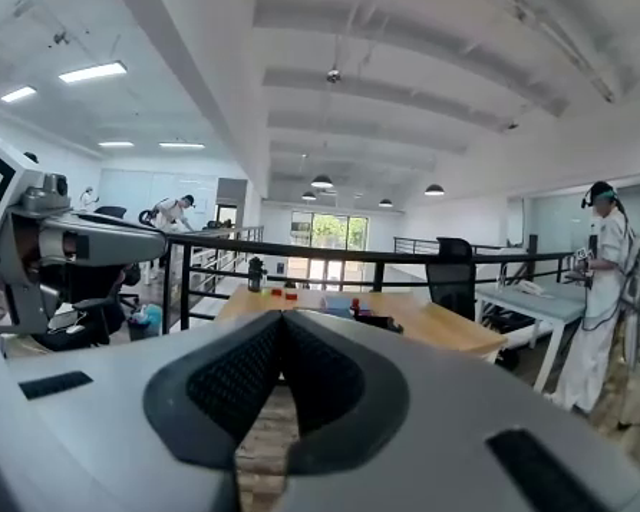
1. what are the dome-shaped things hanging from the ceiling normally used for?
they're pendant lamps, used to light up the room.
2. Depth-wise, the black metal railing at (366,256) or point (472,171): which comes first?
black metal railing at (366,256)
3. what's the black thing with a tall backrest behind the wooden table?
an office chair
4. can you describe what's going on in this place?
it's a bright indoor workspace with white walls, a high ceiling and dark railings, seen from just behind a gripper. a person in white with gear on their head stands at a table on the right, and another person in white is leaning over on the left. there's a wooden table with small items on it in the middle, and big windows with greenery outside at the back.
